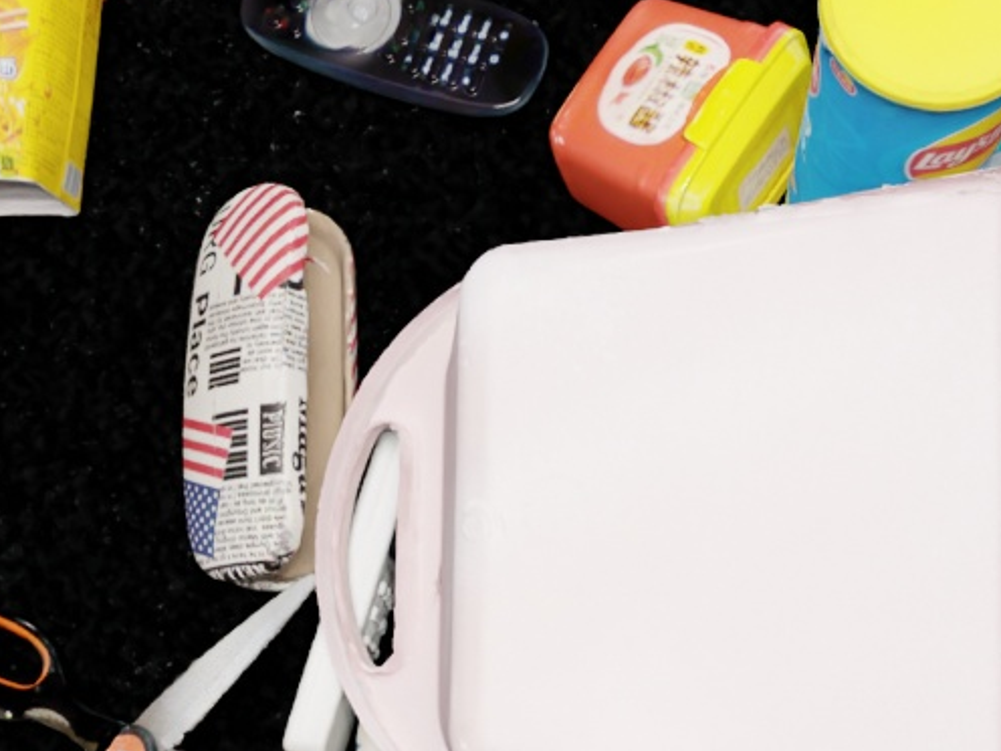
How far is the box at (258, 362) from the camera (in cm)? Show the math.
Opposite edges: (276, 183), (256, 588)
Actual size ≈ 16.2 cm
Size in the image = sqrt((276 - 256)^2 + (588 - 183)^2) = 405 px
Focal length ≈ 1850 px
Depth = focal length * actual size / size in the image = 1850 * 16.2 / 405 = 74.0 cm
